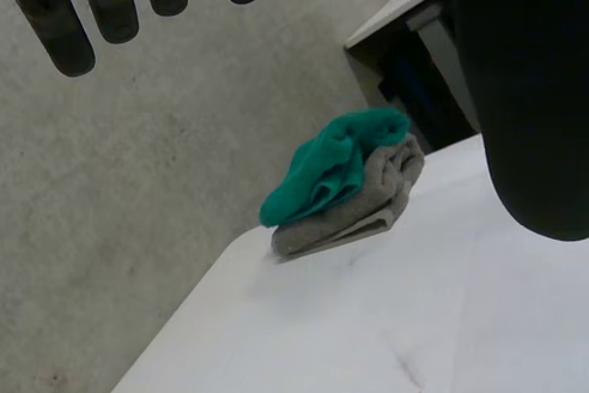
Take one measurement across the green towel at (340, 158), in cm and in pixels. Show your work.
Real size ≈ 25.0 cm
Edge pixels: (261, 223), (399, 112)
Size in pixels = √((399 - 261)² + (223 - 112)²) = 177 px
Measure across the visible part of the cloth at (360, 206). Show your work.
Real size ≈ 21.5 cm
Edge pixels: (306, 250), (423, 157)
Size in pixels = √((423 - 306)² + (250 - 157)²) = 149 px
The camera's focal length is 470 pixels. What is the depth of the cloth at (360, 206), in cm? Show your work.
Depth = focal length × real size / size in pixels = 470 × 21.5 / 149 = 67.8 cm
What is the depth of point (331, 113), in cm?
148.0
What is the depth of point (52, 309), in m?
0.688
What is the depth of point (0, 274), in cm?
65.6
